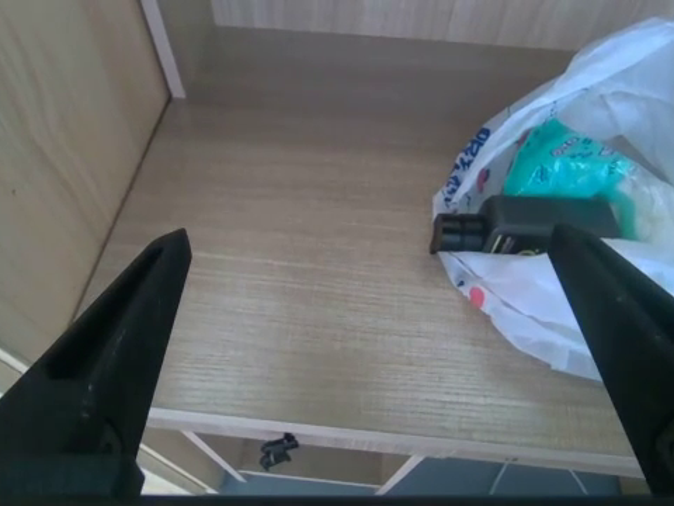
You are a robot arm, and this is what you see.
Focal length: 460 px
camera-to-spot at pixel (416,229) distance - 15.6 inches
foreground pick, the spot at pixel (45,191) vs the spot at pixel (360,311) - The spot at pixel (45,191)
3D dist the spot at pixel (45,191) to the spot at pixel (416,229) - 10.8 inches
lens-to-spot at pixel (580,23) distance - 21.0 inches
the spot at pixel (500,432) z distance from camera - 12.0 inches
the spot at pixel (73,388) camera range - 3.0 inches
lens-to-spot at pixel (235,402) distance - 12.0 inches
